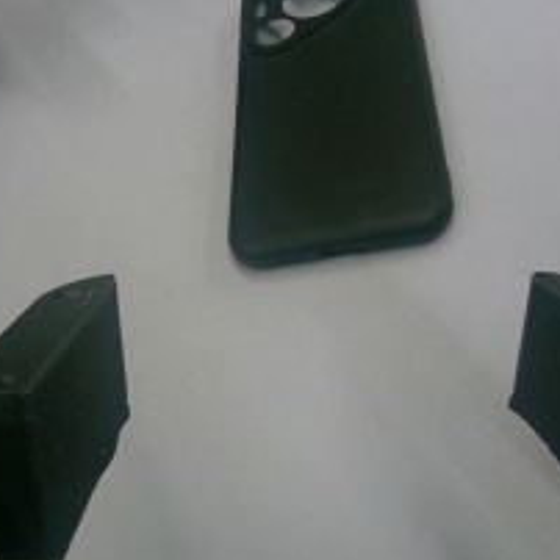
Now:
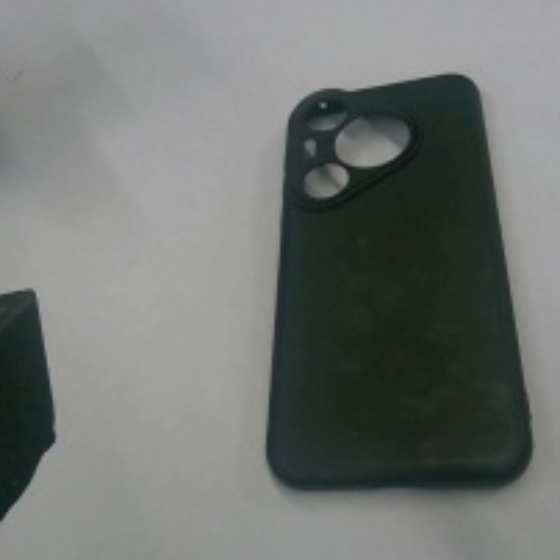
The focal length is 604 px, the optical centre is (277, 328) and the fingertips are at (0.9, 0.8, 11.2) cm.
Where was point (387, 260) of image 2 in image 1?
[328, 83]
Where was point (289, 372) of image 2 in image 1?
[247, 176]
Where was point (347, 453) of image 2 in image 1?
[297, 226]
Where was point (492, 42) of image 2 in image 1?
out of view
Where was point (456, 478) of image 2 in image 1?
[390, 237]
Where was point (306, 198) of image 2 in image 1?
[258, 46]
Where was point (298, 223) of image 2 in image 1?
[252, 65]
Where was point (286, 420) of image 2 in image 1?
[247, 209]
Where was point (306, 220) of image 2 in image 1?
[259, 62]
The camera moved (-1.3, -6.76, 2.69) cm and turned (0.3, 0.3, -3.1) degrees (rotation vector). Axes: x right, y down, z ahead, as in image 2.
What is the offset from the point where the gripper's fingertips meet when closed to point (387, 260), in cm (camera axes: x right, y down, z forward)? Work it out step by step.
Same point in image 1: (328, 83)
Lens distortion: small
Without the rotation = (328, 83) rotated by (-0.3, -0.3, 3.1) degrees = (338, 90)
Disparity in y = 90 - 260 = -170 px
Pixels from centre = 90 - 328 = -238 px
Depth = (focal length · move down - pixels from centre · move ahead) / disparity = (604 · (-6.76) - (-238) · 2.69) / (-170) = (-4083.04 - (-640.22)) / (-170) = -3442.82 / (-170) = 20.3 cm
Right of the camera = (x - centre x) · depth / focal length = (387 - 277) · 20.3 / 604 = 3.7 cm
Down from the camera = (y - centre y) · depth / focal length = (260 - 328) · 20.3 / 604 = -2.3 cm
Offset = (right, down, depth) - fingertips = (3.7, -2.3, 20.3) - (0.9, 0.8, 11.2) = (2.8, -3.1, 9.1) cm
Would closing now pinch that exact spot? no
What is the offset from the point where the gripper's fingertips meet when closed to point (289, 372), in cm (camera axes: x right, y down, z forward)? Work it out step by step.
Same point in image 1: (247, 176)
Lens distortion: small
Without the rotation = (247, 176) rotated by (-0.3, -0.3, 3.1) degrees = (252, 178)
Disparity in y = 178 - 372 = -194 px
Pixels from centre = 178 - 328 = -150 px
Depth = (focal length · move down - pixels from centre · move ahead) / disparity = (604 · (-6.76) - (-150) · 2.69) / (-194) = (-4083.04 - (-403.5)) / (-194) = -3679.54 / (-194) = 19.0 cm
Right of the camera = (x - centre x) · depth / focal length = (289 - 277) · 19.0 / 604 = 0.4 cm
Down from the camera = (y - centre y) · depth / focal length = (372 - 328) · 19.0 / 604 = 1.4 cm
Offset = (right, down, depth) - fingertips = (0.4, 1.4, 19.0) - (0.9, 0.8, 11.2) = (-0.5, 0.6, 7.8) cm
Would closing now pinch that exact spot? no
